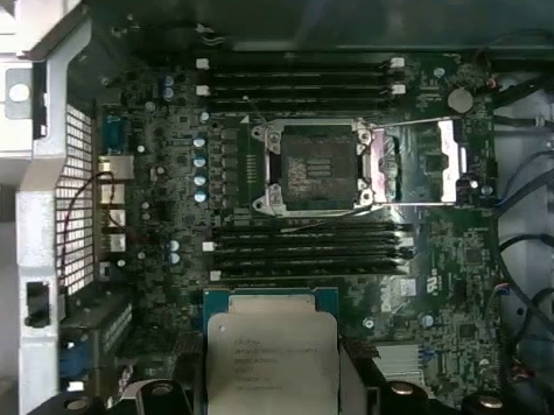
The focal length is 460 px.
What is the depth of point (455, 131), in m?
0.318
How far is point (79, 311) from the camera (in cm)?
26.7
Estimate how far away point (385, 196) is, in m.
0.359
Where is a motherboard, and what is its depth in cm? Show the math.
Position in the image: (290, 175)
Edge pixels: (104, 232), (489, 228)
Apparent size = sqrt((489 - 104)^2 + (232 - 228)^2) = 385 px
Physical size ≈ 29.8 cm
Depth = focal length * physical size / apparent size = 460 * 29.8 / 385 = 35.6 cm
